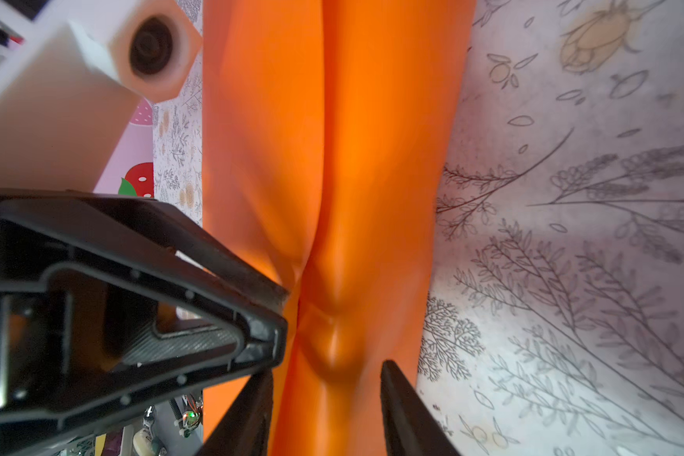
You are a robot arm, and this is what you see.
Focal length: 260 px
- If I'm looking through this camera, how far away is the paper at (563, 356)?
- 0.107 meters
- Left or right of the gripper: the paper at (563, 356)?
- right
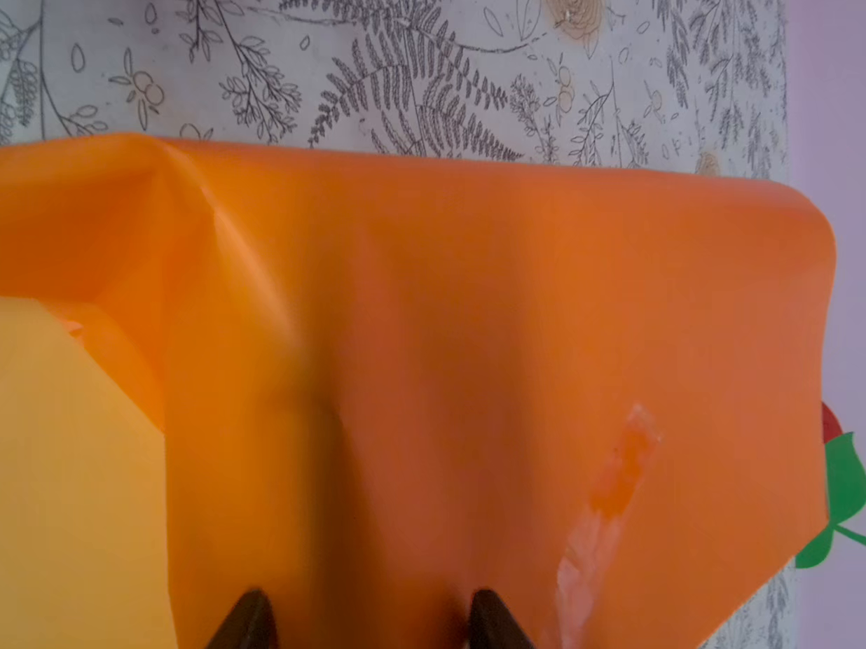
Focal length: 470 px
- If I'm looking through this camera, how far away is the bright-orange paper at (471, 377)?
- 0.093 meters
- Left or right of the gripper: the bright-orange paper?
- right
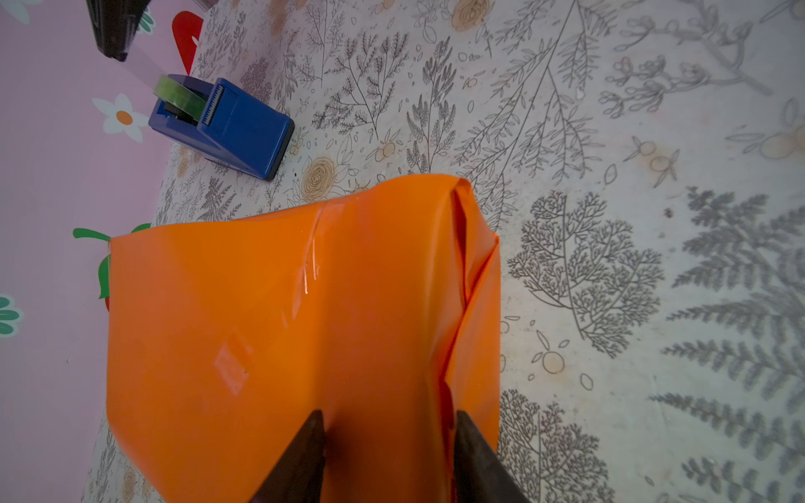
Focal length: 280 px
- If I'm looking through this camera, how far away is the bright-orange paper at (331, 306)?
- 0.101 meters
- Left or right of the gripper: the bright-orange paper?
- left
